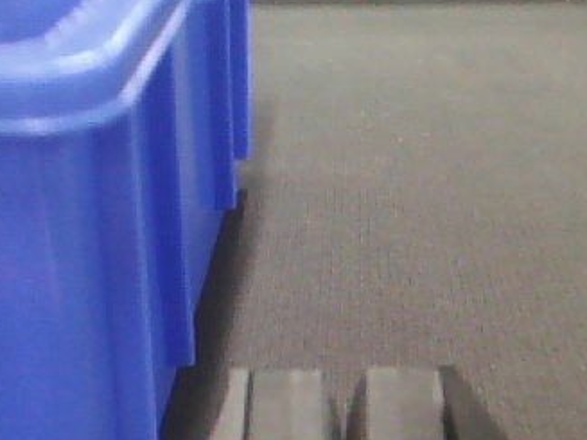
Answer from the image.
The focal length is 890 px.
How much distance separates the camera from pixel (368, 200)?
19.7 in.
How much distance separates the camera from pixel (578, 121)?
23.6 in.
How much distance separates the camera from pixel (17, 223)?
8.1 in.
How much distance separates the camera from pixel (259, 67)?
28.2 in.
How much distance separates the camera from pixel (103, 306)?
9.3 in.
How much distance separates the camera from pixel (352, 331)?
15.1 in.
